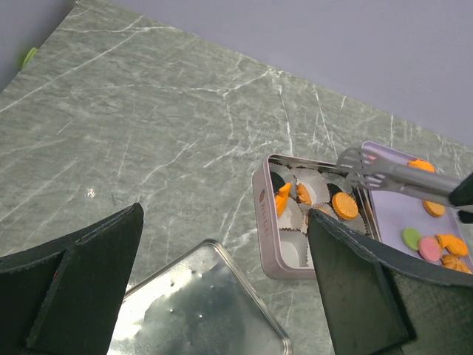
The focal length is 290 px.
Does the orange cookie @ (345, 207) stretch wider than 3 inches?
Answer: no
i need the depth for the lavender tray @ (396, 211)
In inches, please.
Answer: 22.5 inches
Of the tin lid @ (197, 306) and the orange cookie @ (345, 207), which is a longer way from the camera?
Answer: the orange cookie
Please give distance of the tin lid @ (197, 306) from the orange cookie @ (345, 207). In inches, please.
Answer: 11.0 inches
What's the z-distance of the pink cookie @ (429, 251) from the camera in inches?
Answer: 20.7 inches
